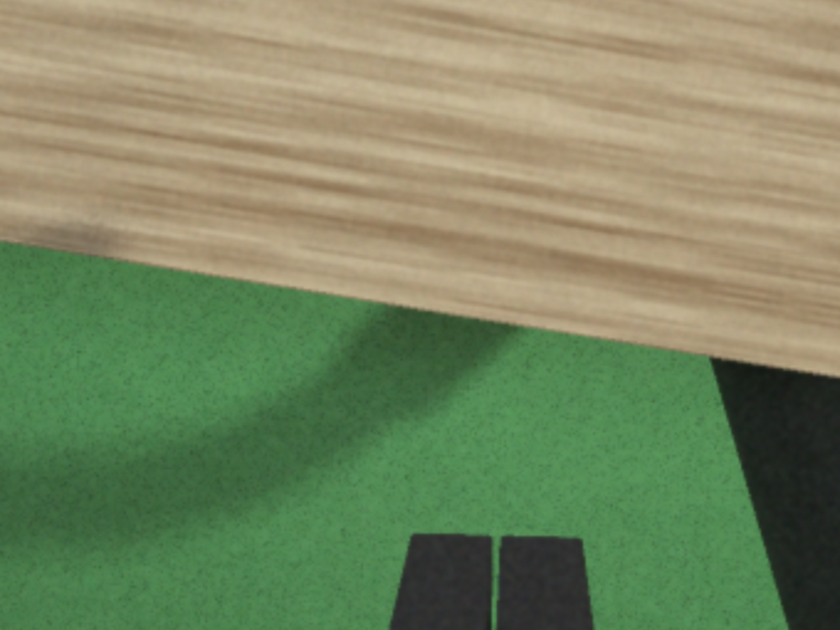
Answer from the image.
shift to point the fingers at pixel (102,18) = 125 millimetres left and 16 millimetres up
jaw tips to pixel (102,18) forward along the gripper's pointing direction = 236 millimetres
